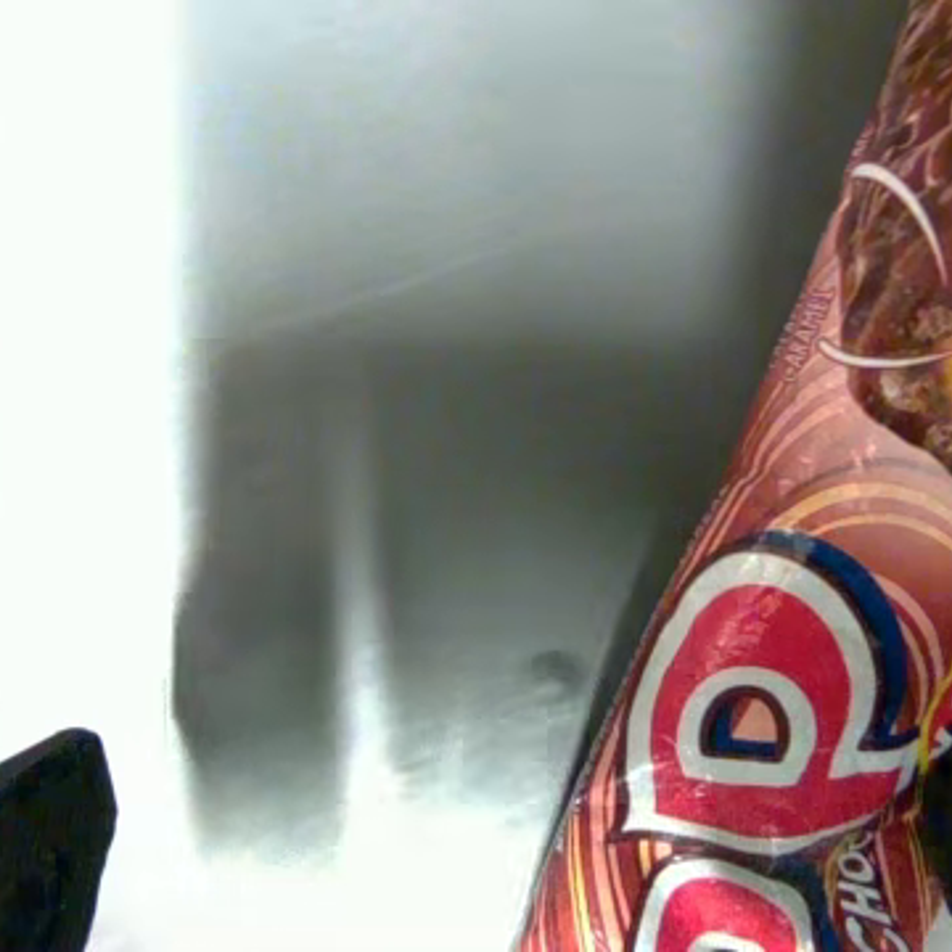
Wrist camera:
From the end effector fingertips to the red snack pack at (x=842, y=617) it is 0.041 meters.
